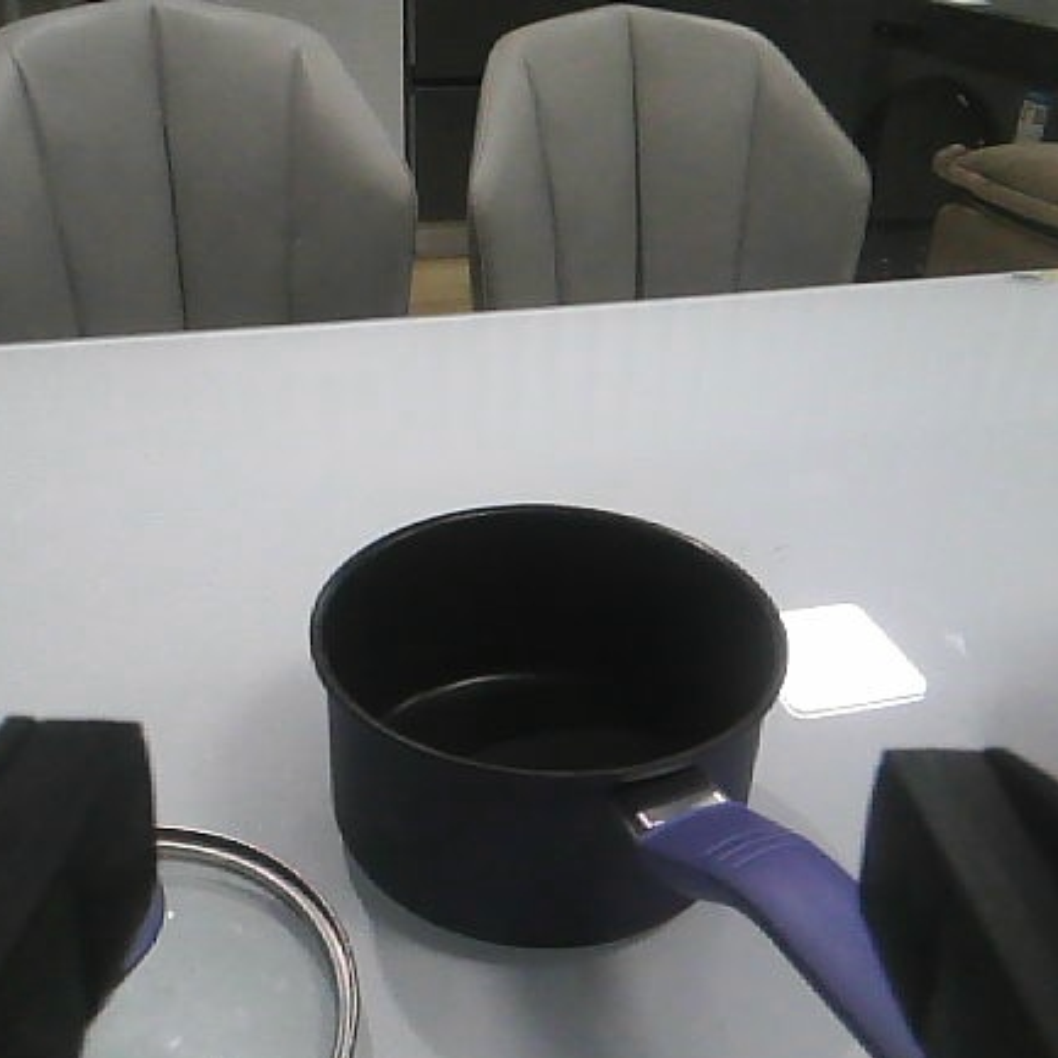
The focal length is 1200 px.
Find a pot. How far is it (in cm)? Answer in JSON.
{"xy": [550, 678], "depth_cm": 53.4}
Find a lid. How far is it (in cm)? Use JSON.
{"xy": [218, 1049], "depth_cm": 37.9}
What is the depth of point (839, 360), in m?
0.879
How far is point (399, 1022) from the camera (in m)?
0.388
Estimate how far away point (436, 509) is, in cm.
67.5
